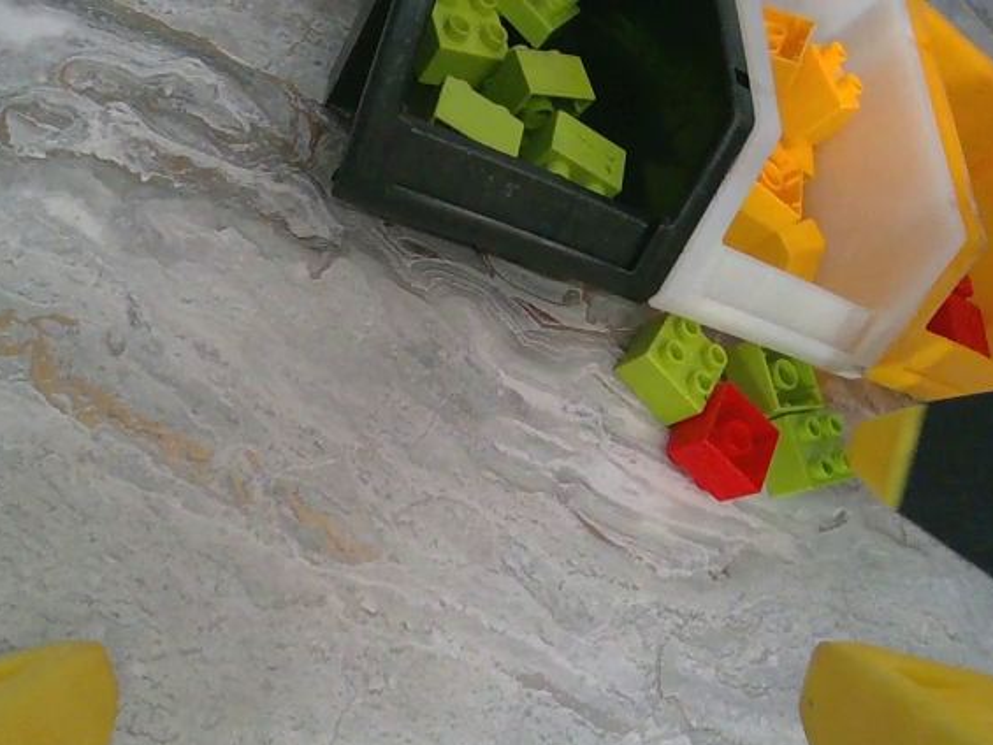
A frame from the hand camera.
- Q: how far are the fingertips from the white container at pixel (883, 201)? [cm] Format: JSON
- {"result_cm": 30.5}
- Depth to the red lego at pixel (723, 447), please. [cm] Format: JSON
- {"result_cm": 25.1}
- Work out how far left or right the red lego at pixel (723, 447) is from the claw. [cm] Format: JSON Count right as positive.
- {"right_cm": 9.7}
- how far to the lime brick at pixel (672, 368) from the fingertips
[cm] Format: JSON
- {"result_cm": 19.0}
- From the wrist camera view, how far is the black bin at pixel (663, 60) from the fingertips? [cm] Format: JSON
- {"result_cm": 24.5}
